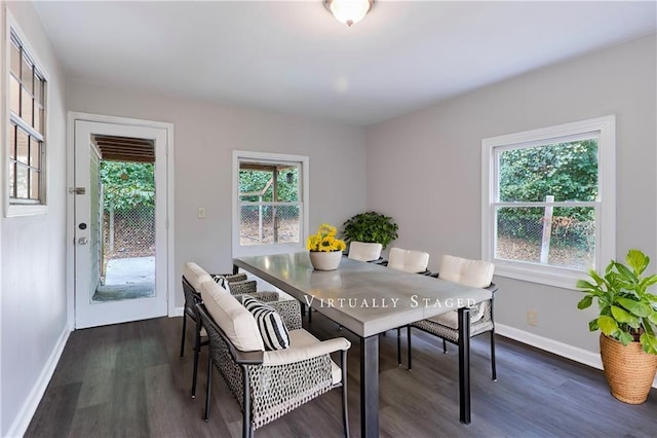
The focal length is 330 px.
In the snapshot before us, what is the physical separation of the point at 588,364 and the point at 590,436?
3.46 feet

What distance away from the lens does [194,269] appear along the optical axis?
89.7 inches

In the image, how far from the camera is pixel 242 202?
4.21 metres

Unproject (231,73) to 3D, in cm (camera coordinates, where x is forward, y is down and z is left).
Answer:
(306, -133, 89)

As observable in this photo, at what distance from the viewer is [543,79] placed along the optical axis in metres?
2.93

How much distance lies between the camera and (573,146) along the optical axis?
2836mm

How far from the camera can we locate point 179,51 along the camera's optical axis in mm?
2641

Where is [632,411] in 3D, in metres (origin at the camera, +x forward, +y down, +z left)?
(2.05, 1.18, -1.86)

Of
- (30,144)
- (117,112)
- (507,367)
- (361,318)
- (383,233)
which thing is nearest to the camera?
(361,318)

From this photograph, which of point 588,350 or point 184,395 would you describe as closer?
point 184,395

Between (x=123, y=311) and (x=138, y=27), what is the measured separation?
277 centimetres

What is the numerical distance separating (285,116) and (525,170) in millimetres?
2879

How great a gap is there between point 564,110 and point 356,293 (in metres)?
2.41

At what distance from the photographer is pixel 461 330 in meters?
1.87

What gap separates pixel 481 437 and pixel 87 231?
3.75 metres

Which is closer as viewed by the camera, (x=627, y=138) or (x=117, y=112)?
(x=627, y=138)

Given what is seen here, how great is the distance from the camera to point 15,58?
1860 millimetres

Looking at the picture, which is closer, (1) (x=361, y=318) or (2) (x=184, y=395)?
(1) (x=361, y=318)

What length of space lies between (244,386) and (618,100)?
3182 millimetres

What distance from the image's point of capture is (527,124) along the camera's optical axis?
307 cm

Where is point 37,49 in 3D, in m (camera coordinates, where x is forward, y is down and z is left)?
(2.16, -1.09, 1.88)

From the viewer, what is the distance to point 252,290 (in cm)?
274

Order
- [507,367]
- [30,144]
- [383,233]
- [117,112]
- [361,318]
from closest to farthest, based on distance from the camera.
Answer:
1. [361,318]
2. [30,144]
3. [507,367]
4. [117,112]
5. [383,233]
